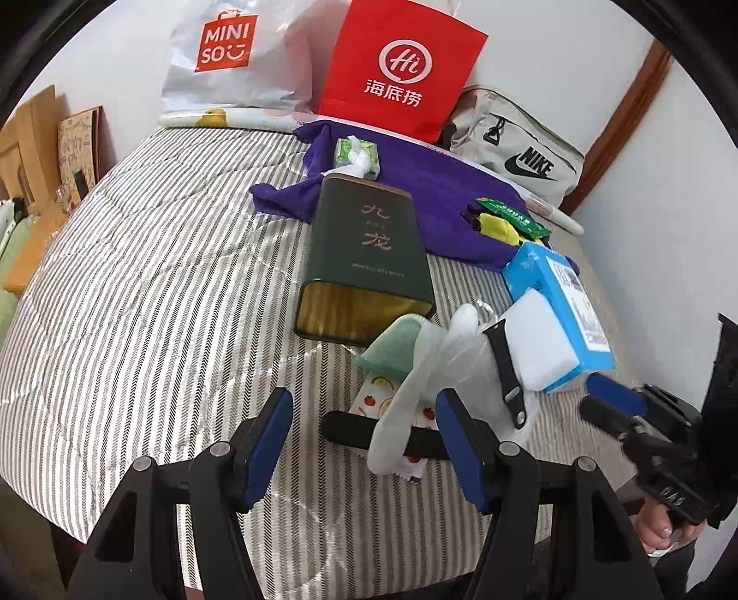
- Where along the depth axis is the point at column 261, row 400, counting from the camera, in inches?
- 6.3 in.
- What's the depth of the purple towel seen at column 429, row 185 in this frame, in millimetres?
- About 365 mm.
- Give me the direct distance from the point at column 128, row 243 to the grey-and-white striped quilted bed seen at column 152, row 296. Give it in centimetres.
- It's about 7.5 cm.
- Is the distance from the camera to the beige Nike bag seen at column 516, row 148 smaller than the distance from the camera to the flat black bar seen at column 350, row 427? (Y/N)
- N
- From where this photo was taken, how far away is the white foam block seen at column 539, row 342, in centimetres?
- It's 20.5 cm away.
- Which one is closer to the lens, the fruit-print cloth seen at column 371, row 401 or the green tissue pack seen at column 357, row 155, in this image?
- The fruit-print cloth is closer to the camera.
